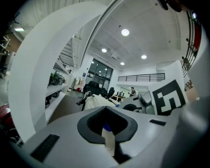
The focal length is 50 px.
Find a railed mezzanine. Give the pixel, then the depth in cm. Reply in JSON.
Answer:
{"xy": [140, 77], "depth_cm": 492.3}

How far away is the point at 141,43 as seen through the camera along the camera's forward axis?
3.24 meters

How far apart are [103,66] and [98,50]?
2.25 meters

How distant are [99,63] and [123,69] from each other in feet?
13.87

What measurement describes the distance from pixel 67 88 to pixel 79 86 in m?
1.26

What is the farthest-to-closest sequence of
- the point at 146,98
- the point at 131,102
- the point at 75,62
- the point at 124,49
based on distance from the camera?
1. the point at 124,49
2. the point at 75,62
3. the point at 131,102
4. the point at 146,98

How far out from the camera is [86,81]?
18.468ft

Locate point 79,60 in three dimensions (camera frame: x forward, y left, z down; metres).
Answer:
(3.105, 1.825, -1.526)

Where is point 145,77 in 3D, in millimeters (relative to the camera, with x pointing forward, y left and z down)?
(4506, -4368, -522)

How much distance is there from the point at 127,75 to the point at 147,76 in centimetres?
262.8

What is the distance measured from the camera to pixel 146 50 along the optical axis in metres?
3.61

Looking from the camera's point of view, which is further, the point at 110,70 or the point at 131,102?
the point at 110,70

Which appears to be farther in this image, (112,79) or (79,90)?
(112,79)

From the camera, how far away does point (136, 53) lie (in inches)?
179.15

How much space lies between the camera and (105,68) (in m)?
6.96

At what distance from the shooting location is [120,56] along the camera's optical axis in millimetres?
5762

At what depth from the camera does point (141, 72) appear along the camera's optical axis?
16.444 feet

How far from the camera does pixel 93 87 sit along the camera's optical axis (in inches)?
60.43
